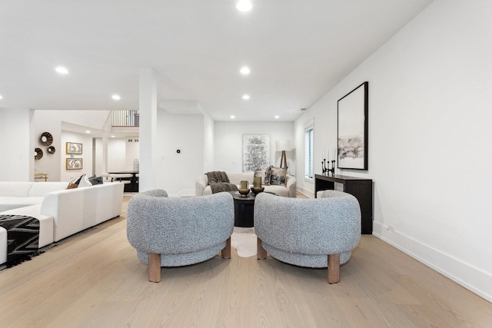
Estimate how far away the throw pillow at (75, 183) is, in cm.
372.4
